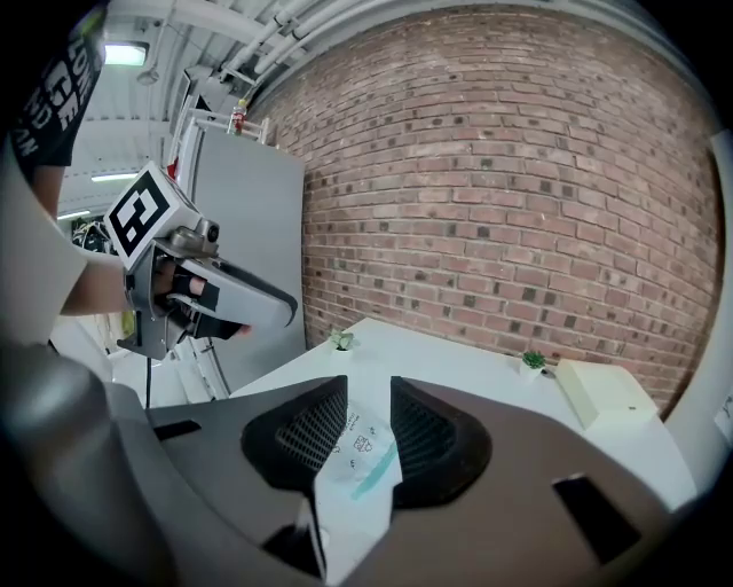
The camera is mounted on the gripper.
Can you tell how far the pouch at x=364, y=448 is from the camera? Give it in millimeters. approx. 226 millimeters
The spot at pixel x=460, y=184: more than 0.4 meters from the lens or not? yes
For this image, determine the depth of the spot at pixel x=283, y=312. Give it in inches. approx. 5.6 inches
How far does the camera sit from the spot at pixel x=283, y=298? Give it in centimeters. approx. 15.4 centimeters
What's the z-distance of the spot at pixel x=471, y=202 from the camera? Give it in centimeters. approx. 49.1 centimeters
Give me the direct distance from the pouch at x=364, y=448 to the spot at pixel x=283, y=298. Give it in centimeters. approx. 27.1 centimeters
